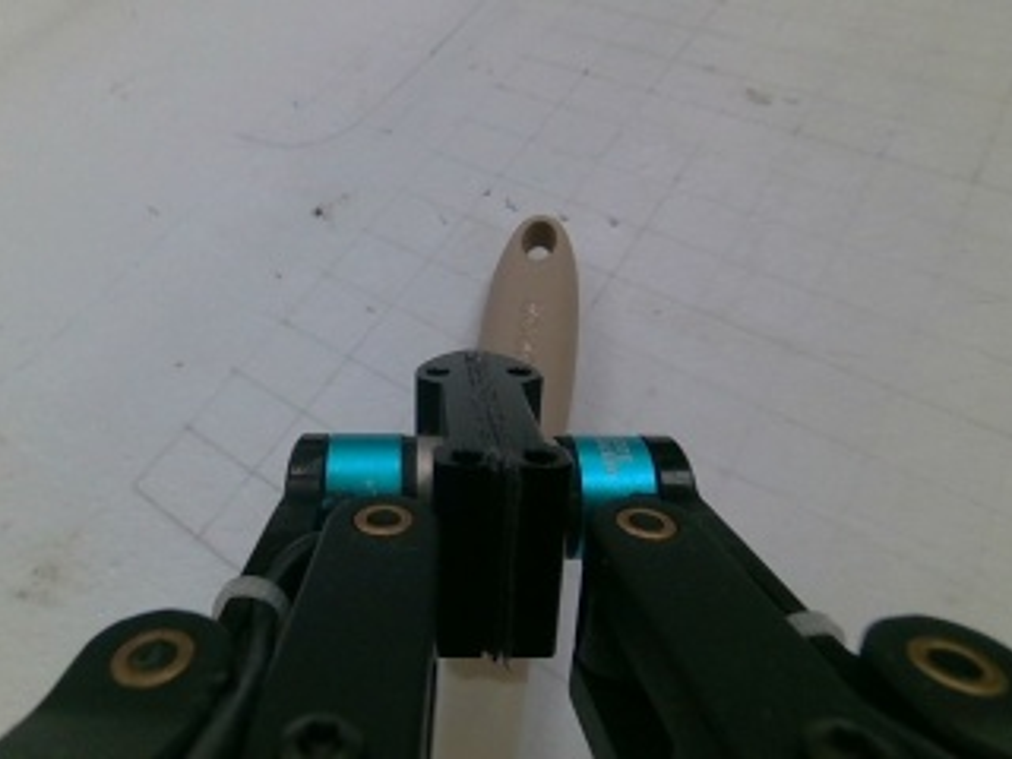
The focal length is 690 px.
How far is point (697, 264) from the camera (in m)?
0.188
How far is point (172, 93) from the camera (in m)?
0.262
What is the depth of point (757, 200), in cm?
19.7
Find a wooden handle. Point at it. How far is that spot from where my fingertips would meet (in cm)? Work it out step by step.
Where the fingertips would meet: at (463, 424), depth ≈ 11.4 cm
Wooden handle: at (529, 330), depth ≈ 16.5 cm
Ahead = object depth - fingertip depth = 16.5 - 11.4 = 5.1 cm
Right of the fingertips ≈ 2.0 cm
Down from the fingertips ≈ -1.9 cm
Straight-line distance = sqrt(ahead^2 + right^2 + down^2) = sqrt(5.1^2 + 2.0^2 + (-1.9)^2) = 5.8 cm
